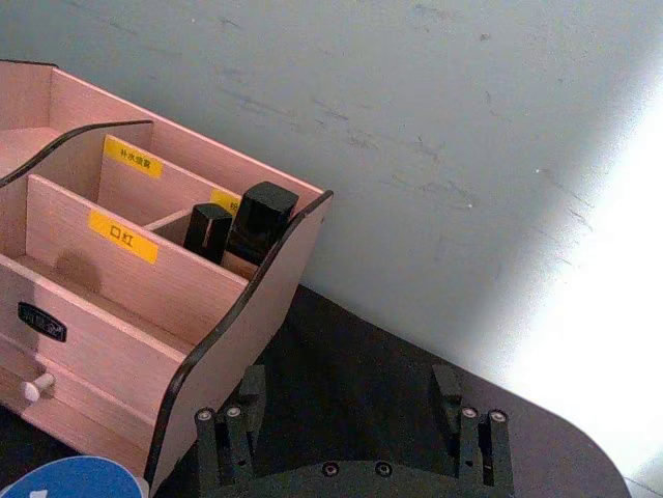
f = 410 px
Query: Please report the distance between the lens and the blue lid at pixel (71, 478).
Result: 16.6 cm
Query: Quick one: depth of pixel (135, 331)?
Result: 19.6 cm
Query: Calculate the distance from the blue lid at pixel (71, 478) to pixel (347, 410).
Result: 19.7 cm
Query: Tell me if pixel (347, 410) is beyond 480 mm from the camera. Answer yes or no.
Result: no
